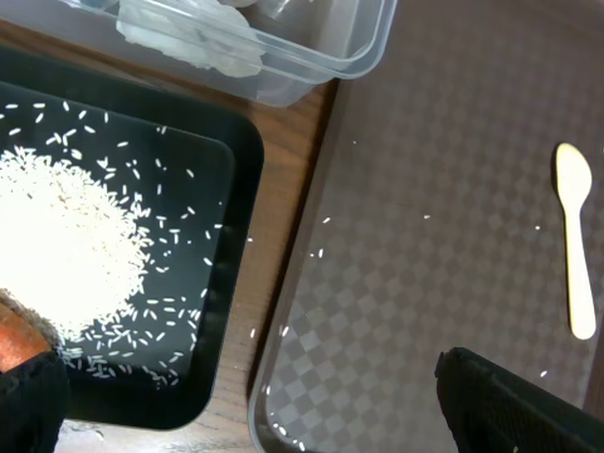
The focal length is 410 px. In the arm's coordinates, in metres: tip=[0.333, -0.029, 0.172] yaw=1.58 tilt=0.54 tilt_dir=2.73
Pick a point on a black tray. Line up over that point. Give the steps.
Black tray: pixel (223, 165)
Spot straight below the gripper: (184, 286)
Offset right in the image ~ 0.025 m
Offset up in the image ~ 0.081 m
Image right, in the arm's axes = (cos(yaw), sin(yaw)) = (cos(1.58), sin(1.58)) = (-0.009, 1.000)
Image up, in the arm's axes = (-sin(yaw), cos(yaw)) = (-1.000, -0.009)
Move = offset right * image right + offset up * image up = 0.025 * (-0.009, 1.000) + 0.081 * (-1.000, -0.009) = (-0.081, 0.024) m
Goal = tip + move = (0.333, -0.029) + (-0.081, 0.024) = (0.252, -0.005) m
Distance to move = sqrt((-0.081)**2 + 0.024**2) = 0.084 m
Lined up to begin with (within 0.02 m)? 0.084 >= 0.02, so no
